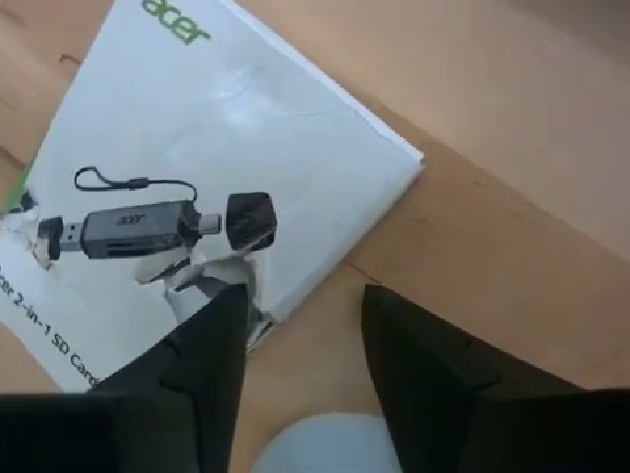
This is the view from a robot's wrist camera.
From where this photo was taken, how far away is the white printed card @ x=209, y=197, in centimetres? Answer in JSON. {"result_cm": 10.0}
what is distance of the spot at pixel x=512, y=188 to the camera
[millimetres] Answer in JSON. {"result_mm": 99}
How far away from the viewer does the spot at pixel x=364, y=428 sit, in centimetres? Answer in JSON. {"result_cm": 10.2}
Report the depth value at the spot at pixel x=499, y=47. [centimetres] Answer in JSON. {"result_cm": 9.5}
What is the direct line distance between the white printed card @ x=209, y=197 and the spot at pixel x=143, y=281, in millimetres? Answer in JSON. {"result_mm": 30}
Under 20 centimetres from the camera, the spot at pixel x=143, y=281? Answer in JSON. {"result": true}
